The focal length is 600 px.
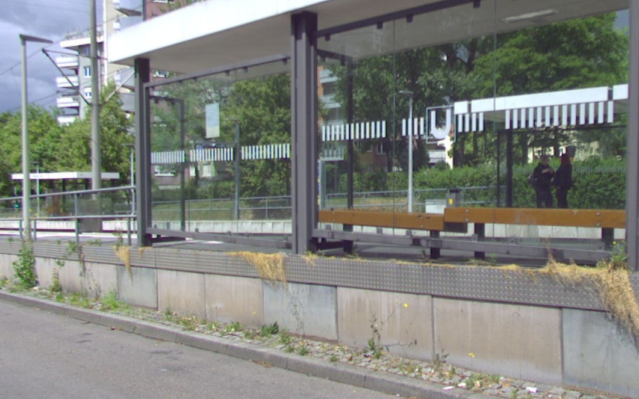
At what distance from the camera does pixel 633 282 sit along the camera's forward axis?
3.94 metres

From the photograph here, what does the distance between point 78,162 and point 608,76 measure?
41.5 m

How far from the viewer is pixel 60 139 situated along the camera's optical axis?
6099cm

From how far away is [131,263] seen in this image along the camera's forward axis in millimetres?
9194

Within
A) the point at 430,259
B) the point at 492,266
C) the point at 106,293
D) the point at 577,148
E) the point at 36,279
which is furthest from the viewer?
the point at 577,148

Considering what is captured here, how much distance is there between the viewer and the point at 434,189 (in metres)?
29.5

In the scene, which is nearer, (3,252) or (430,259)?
(430,259)

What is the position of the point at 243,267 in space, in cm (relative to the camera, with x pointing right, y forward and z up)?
(-87, 714, -77)

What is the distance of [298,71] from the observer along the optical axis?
21.4 ft

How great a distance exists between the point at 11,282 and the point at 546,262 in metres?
11.5

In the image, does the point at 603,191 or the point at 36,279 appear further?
the point at 603,191

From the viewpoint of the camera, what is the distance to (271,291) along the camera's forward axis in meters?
6.79

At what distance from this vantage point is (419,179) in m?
36.2

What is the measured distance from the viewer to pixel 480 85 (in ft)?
105

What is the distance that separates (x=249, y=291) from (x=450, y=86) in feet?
91.9

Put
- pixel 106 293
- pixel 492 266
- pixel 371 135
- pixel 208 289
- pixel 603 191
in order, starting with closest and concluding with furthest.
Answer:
1. pixel 492 266
2. pixel 371 135
3. pixel 208 289
4. pixel 106 293
5. pixel 603 191

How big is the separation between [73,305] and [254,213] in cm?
3021

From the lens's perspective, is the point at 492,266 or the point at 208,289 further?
the point at 208,289

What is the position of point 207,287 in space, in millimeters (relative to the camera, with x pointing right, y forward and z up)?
(-1375, 7663, -1079)

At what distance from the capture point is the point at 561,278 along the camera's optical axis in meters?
4.30

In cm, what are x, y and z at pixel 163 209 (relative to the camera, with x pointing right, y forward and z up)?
(-1266, 5077, -82)

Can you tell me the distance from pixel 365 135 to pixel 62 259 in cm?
732

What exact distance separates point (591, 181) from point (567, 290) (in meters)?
21.8
